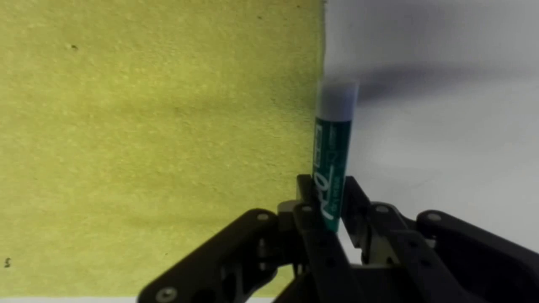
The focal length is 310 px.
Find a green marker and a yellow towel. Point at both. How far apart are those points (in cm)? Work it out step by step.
Green marker: at (337, 93), depth ≈ 13.4 cm
Yellow towel: at (158, 89), depth ≈ 21.4 cm
Difference in the image plane ≈ 10.9 cm
Depth difference = 21.4 - 13.4 = 8.0 cm
Distance = sqrt(difference in the image plane^2 + depth difference^2) = sqrt(10.9^2 + 8.0^2) = 13.5 cm
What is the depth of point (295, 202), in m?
0.149
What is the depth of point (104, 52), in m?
0.206
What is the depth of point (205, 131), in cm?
22.5
